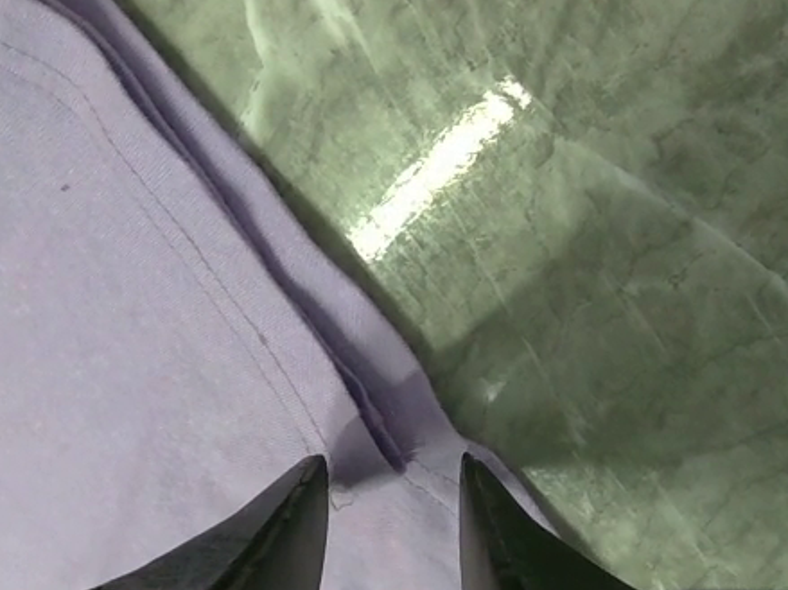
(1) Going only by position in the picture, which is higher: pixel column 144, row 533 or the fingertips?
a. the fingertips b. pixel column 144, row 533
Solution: a
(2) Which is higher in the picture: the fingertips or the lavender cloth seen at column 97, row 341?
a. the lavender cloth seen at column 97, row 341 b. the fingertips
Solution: a
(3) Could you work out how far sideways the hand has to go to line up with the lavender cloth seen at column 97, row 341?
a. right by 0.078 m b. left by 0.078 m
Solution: b
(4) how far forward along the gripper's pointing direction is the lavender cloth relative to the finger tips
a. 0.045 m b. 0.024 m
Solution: a
